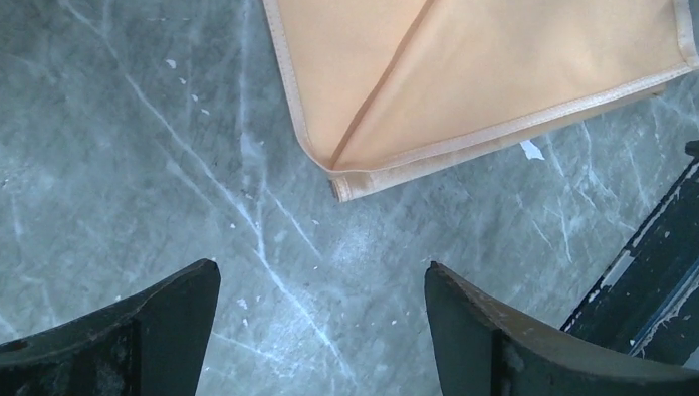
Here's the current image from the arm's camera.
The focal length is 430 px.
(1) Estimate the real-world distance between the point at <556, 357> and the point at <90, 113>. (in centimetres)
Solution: 24.4 cm
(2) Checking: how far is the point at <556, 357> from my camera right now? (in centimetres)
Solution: 7.0 cm
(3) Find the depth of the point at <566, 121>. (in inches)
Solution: 11.6 in
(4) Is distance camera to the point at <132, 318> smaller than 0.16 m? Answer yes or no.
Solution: yes
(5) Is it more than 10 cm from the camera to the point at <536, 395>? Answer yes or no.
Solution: no
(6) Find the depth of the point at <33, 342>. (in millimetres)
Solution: 76 mm
